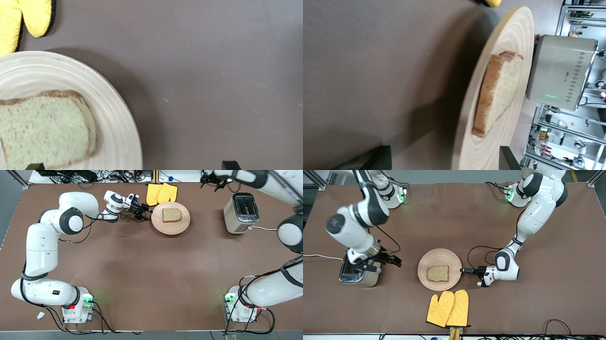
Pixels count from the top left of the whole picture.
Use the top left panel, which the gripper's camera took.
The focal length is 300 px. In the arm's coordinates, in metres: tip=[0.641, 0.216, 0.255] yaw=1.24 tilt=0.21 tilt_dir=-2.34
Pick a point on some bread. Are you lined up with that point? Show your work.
Bread: pixel (41, 131)
Where the gripper would land: (179, 96)
Offset right in the image ≈ -0.190 m
Offset up in the image ≈ -0.046 m
Image right, in the arm's axes = (cos(yaw), sin(yaw)) = (cos(1.24), sin(1.24)) = (0.325, 0.946)
Image up, in the arm's axes = (-sin(yaw), cos(yaw)) = (-0.946, 0.325)
Move = offset right * image right + offset up * image up = -0.190 * (0.325, 0.946) + (-0.046) * (-0.946, 0.325) = (-0.018, -0.195) m
New position = tip + move = (0.641, 0.216) + (-0.018, -0.195) = (0.623, 0.021) m
Distance to move = sqrt((-0.018)^2 + (-0.195)^2) = 0.196 m
Lined up (within 0.02 m)? 0.196 >= 0.02, so no
